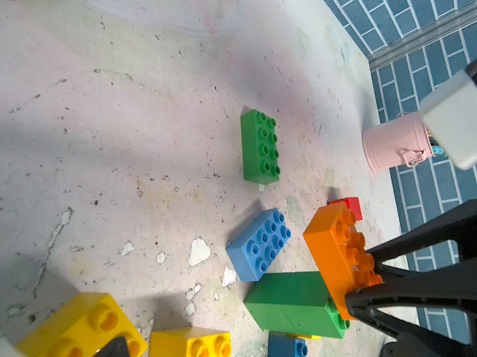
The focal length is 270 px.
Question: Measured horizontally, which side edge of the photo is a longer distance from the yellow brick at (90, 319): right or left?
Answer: Right.

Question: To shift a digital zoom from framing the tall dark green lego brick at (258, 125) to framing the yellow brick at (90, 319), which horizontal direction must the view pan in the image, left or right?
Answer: Left.

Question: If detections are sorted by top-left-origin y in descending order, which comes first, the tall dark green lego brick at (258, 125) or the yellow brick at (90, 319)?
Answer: The yellow brick.

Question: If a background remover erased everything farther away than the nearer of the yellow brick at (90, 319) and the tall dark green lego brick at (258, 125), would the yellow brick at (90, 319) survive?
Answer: Yes.

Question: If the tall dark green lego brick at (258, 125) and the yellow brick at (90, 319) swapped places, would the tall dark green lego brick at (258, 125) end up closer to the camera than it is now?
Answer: Yes.

